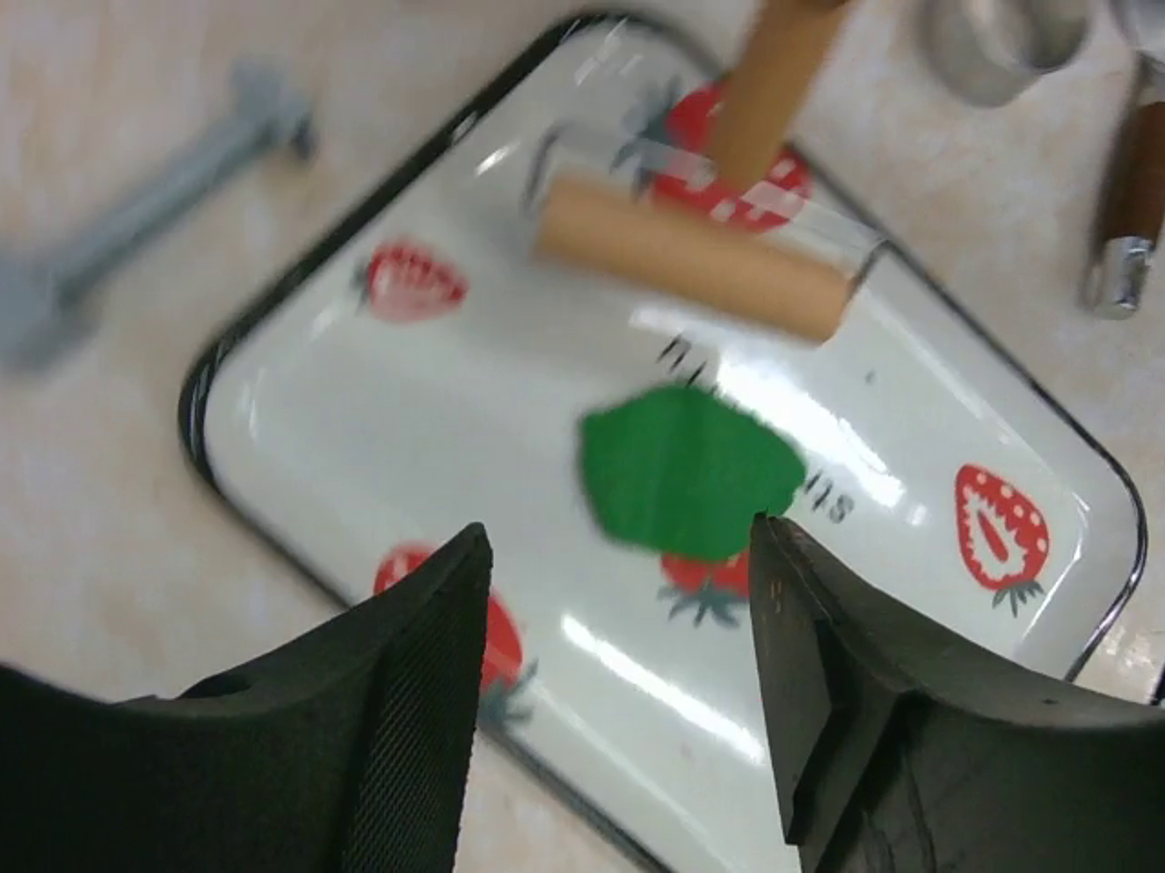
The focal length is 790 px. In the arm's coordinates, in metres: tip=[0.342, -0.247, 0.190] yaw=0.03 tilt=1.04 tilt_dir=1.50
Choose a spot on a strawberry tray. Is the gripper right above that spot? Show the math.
Strawberry tray: at (390, 395)
Spot straight below the gripper: (563, 551)
Offset right in the picture: about -0.070 m
Offset up in the picture: about 0.061 m
Picture right, in the arm's axes = (cos(yaw), sin(yaw)) = (cos(0.03), sin(0.03)) = (1.000, 0.030)
Picture up, in the arm's axes = (-sin(yaw), cos(yaw)) = (-0.030, 1.000)
Move = offset right * picture right + offset up * picture up = -0.070 * (1.000, 0.030) + 0.061 * (-0.030, 1.000) = (-0.072, 0.059) m
Target = tip + move = (0.342, -0.247) + (-0.072, 0.059) = (0.270, -0.188) m
Length of the move = sqrt((-0.072)^2 + 0.059^2) = 0.093 m
Lined up (within 0.02 m)? 0.093 >= 0.02, so no
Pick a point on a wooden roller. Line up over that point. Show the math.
Wooden roller: at (654, 244)
Spot straight below the gripper: (563, 551)
Offset right in the picture: about 0.021 m
Offset up in the picture: about 0.096 m
Picture right, in the arm's axes = (cos(yaw), sin(yaw)) = (cos(0.03), sin(0.03)) = (1.000, 0.030)
Picture up, in the arm's axes = (-sin(yaw), cos(yaw)) = (-0.030, 1.000)
Move = offset right * picture right + offset up * picture up = 0.021 * (1.000, 0.030) + 0.096 * (-0.030, 1.000) = (0.018, 0.097) m
Target = tip + move = (0.342, -0.247) + (0.018, 0.097) = (0.360, -0.150) m
Length of the move = sqrt(0.018^2 + 0.097^2) = 0.099 m
Lined up to begin with (within 0.02 m)? 0.099 >= 0.02, so no
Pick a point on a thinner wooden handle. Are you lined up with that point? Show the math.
Thinner wooden handle: at (1147, 168)
Spot straight below the gripper: (563, 551)
Offset right in the picture: about 0.281 m
Offset up in the picture: about 0.186 m
Picture right, in the arm's axes = (cos(yaw), sin(yaw)) = (cos(0.03), sin(0.03)) = (1.000, 0.030)
Picture up, in the arm's axes = (-sin(yaw), cos(yaw)) = (-0.030, 1.000)
Move = offset right * picture right + offset up * picture up = 0.281 * (1.000, 0.030) + 0.186 * (-0.030, 1.000) = (0.275, 0.194) m
Target = tip + move = (0.342, -0.247) + (0.275, 0.194) = (0.617, -0.053) m
Length of the move = sqrt(0.275^2 + 0.194^2) = 0.337 m
Lined up (within 0.02 m)? 0.337 >= 0.02, so no
